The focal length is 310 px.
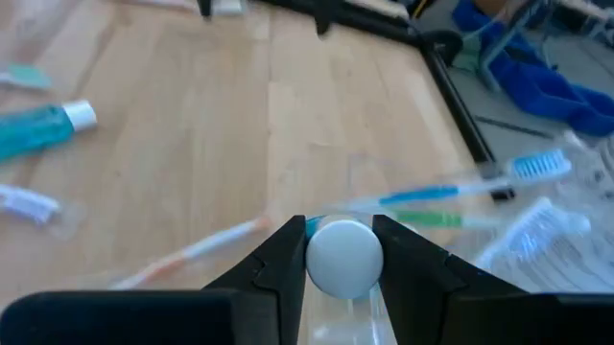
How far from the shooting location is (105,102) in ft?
0.990

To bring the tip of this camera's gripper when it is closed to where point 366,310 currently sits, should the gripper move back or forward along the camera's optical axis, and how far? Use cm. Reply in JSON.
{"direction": "forward", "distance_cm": 15.2}

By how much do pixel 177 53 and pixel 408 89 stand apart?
1.140 feet

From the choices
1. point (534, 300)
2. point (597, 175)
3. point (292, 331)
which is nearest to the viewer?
point (534, 300)

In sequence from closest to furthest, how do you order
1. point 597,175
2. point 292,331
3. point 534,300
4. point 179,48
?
point 534,300 → point 292,331 → point 597,175 → point 179,48

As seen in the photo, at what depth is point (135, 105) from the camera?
12.24 inches

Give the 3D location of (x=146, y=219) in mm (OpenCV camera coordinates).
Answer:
(-129, 36, 247)

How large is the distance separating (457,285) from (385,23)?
62.7 cm

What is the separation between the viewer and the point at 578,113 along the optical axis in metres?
2.627

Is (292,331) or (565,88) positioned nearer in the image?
(292,331)

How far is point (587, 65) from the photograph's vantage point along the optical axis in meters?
3.661

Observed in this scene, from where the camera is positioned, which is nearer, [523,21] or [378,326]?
[378,326]

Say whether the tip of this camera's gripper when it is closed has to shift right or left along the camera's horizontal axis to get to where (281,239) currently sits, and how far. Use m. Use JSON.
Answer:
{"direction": "left", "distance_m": 0.018}

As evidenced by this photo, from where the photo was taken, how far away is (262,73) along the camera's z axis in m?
0.408

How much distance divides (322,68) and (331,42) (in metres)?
0.084

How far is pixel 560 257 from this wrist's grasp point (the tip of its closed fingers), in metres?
0.199

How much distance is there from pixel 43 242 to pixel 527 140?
2798 mm

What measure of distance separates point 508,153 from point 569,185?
2243 mm

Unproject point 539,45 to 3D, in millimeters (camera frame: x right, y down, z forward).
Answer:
(2360, -1321, 3145)

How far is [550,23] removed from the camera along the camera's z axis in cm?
251.3

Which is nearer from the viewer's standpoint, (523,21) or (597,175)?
(597,175)

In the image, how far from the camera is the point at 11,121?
0.243 meters

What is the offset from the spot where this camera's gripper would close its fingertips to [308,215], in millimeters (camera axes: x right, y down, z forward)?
(-11, 20, 190)

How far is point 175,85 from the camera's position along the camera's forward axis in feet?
1.131

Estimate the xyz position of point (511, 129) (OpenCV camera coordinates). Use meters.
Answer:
(1.533, -0.339, 2.328)

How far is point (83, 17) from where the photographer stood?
363 millimetres

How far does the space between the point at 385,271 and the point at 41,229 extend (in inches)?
9.78
